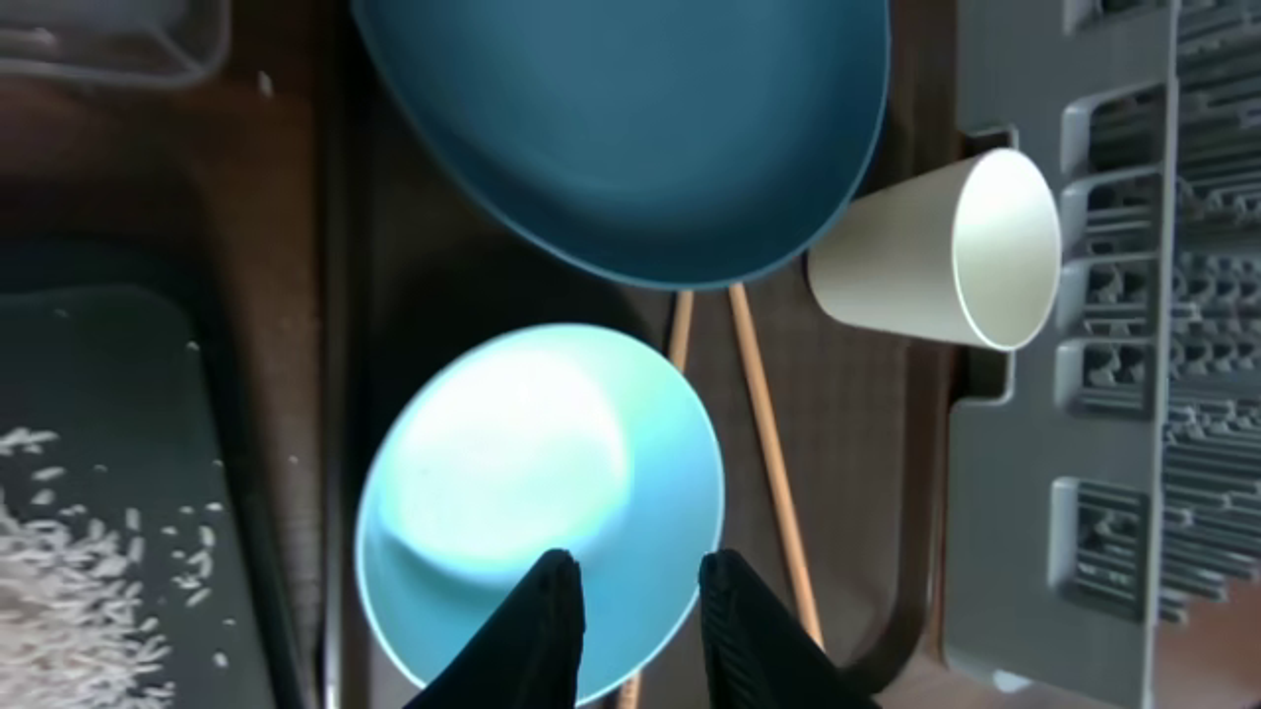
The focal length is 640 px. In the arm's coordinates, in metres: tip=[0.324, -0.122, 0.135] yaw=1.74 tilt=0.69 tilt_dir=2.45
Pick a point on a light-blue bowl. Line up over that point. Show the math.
Light-blue bowl: at (548, 451)
Where the gripper would land: (415, 448)
Error right in the picture ≈ 0.048 m
Error up in the picture ≈ -0.005 m
Picture right, in the arm's axes = (cos(yaw), sin(yaw)) = (cos(1.74), sin(1.74)) = (-0.168, 0.986)
Picture up, in the arm's axes = (-sin(yaw), cos(yaw)) = (-0.986, -0.168)
Move = error right × picture right + error up × picture up = 0.048 × (-0.168, 0.986) + (-0.005) × (-0.986, -0.168) = (-0.003, 0.048) m
Goal = tip + move = (0.324, -0.122) + (-0.003, 0.048) = (0.321, -0.074) m
Length of the move = √((-0.003)² + 0.048²) = 0.048 m
Lined up already (within 0.02 m)? 0.048 ≥ 0.02, so no
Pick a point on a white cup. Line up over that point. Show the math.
White cup: at (934, 262)
Where the gripper would land: (415, 448)
Error right in the picture ≈ 0.165 m
Error up in the picture ≈ 0.065 m
Picture right, in the arm's axes = (cos(yaw), sin(yaw)) = (cos(1.74), sin(1.74)) = (-0.168, 0.986)
Picture up, in the arm's axes = (-sin(yaw), cos(yaw)) = (-0.986, -0.168)
Move = error right × picture right + error up × picture up = 0.165 × (-0.168, 0.986) + 0.065 × (-0.986, -0.168) = (-0.092, 0.152) m
Goal = tip + move = (0.324, -0.122) + (-0.092, 0.152) = (0.232, 0.030) m
Length of the move = √((-0.092)² + 0.152²) = 0.178 m
Lined up already (within 0.02 m)? 0.178 ≥ 0.02, so no
